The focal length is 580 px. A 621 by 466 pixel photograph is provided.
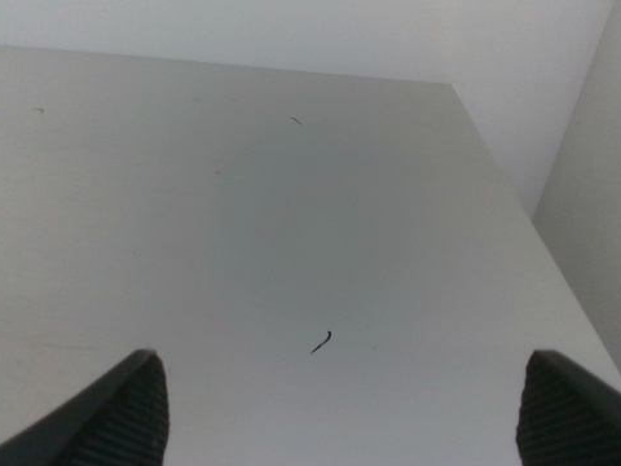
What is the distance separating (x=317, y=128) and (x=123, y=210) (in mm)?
197

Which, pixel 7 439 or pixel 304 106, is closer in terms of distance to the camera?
pixel 7 439

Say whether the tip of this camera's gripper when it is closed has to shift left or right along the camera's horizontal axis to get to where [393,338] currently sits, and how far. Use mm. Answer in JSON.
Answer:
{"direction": "right", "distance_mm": 37}

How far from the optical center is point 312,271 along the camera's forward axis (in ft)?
1.133

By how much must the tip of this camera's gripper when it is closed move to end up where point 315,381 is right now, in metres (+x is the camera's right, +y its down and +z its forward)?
(-0.005, 0.038, 0.158)

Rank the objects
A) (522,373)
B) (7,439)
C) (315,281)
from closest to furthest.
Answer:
(7,439), (522,373), (315,281)

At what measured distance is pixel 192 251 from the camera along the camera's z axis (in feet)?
1.147

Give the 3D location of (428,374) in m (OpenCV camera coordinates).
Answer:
(0.058, 0.070, 0.288)

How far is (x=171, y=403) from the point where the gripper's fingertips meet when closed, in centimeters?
16.2

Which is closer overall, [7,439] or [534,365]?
[534,365]

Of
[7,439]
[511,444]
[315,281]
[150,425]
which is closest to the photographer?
[150,425]

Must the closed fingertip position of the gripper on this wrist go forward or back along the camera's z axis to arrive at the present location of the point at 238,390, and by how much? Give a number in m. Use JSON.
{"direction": "forward", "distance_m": 0.150}

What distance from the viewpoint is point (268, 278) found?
336 mm

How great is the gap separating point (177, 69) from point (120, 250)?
0.306 m

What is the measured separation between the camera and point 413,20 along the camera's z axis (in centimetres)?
59.5

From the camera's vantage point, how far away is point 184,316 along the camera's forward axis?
0.304 m

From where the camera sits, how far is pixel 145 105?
1.687ft

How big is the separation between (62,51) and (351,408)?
0.510 meters

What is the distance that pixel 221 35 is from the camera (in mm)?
597

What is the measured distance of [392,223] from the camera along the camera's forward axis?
39.7 centimetres

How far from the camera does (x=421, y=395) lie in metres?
0.276

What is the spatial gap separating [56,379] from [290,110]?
34.0 centimetres

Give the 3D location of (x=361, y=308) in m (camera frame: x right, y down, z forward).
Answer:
(0.028, 0.042, 0.322)

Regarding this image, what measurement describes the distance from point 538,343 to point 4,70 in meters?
0.517

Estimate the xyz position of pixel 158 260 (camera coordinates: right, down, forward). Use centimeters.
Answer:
(-8.8, 1.6, 34.0)

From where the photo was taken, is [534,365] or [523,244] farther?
[523,244]

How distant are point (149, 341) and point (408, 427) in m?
0.130
